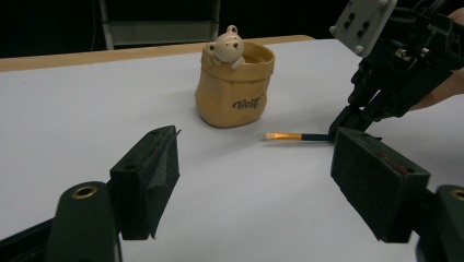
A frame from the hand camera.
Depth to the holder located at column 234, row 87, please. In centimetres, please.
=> Around 23.9 centimetres.
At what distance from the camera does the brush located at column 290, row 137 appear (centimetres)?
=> Around 26.2 centimetres.
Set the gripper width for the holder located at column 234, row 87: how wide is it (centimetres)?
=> Around 7.6 centimetres.
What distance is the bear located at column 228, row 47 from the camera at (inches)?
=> Around 8.2 inches.
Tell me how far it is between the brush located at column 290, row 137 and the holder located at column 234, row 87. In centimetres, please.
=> Around 8.3 centimetres.
